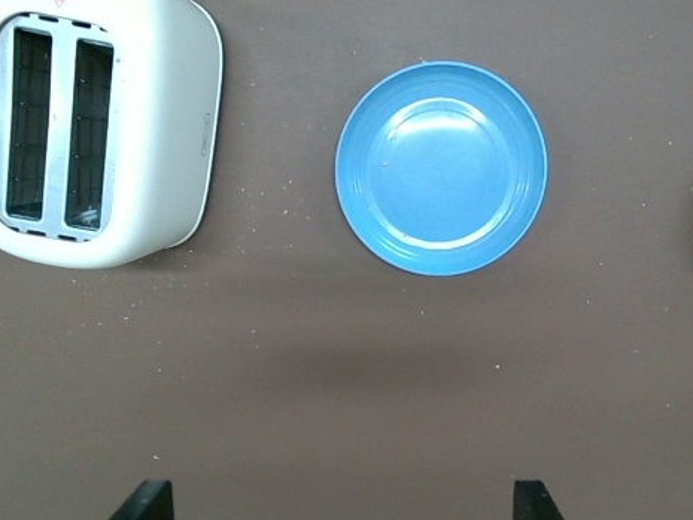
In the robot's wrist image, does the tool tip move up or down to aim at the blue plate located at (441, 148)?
up
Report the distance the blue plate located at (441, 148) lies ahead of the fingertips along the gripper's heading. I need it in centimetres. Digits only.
40.3
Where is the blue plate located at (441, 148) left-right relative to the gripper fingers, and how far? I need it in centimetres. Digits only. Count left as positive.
-6.6
